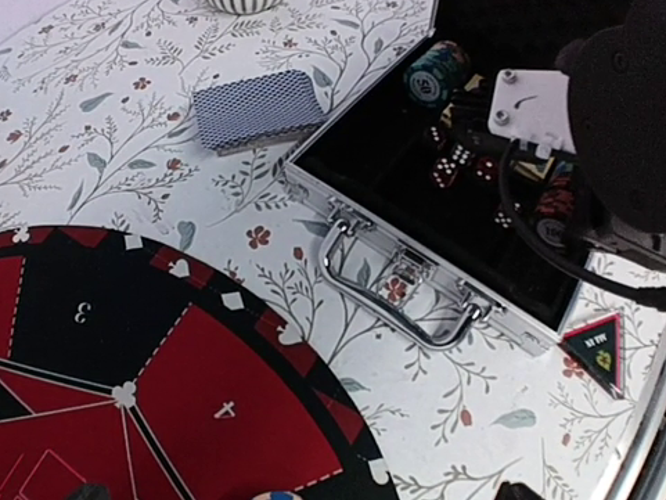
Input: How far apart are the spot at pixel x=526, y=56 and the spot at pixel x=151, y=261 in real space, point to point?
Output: About 0.333 m.
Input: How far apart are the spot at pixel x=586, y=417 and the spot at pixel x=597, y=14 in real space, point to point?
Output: About 0.282 m.
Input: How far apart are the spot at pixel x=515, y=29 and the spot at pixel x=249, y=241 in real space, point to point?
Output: About 0.270 m.
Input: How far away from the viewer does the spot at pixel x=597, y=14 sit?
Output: About 0.284 m.
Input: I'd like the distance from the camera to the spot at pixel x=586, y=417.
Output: About 0.261 m.
